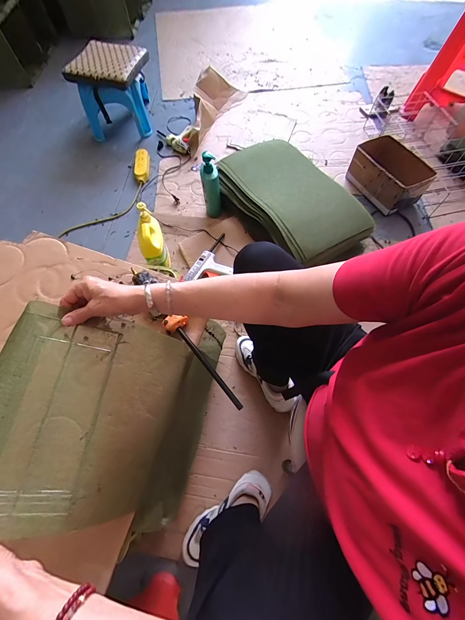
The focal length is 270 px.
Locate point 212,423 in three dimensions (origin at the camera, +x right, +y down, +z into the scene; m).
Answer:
(-0.061, 0.339, 0.802)

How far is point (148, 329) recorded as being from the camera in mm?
561

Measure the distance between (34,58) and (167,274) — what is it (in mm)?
1873

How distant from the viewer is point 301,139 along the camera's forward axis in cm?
130.7

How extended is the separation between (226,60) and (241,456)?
2044 millimetres

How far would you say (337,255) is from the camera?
36.94 inches

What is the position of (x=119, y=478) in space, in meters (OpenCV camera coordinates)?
(-0.186, 0.277, 0.440)

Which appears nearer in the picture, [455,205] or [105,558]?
[105,558]

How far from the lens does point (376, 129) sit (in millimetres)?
1332

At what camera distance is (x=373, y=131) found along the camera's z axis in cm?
133.4

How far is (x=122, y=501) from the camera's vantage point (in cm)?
42.6

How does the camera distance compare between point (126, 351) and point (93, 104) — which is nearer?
point (126, 351)

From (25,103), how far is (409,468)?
7.397 feet

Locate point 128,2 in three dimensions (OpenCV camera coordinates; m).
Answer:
(-0.637, -1.883, 1.642)

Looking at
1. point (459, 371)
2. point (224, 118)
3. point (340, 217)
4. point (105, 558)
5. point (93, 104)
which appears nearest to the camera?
point (459, 371)

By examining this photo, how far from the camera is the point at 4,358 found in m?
0.365

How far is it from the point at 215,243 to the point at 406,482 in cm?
93.2

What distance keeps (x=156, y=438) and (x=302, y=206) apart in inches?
33.43

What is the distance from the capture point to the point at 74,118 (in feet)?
4.623

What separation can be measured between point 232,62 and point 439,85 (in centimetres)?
108.5

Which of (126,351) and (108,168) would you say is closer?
(126,351)

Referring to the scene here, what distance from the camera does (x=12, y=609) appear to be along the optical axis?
0.747ft

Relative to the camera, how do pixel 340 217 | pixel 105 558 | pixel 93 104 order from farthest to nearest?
pixel 93 104
pixel 340 217
pixel 105 558
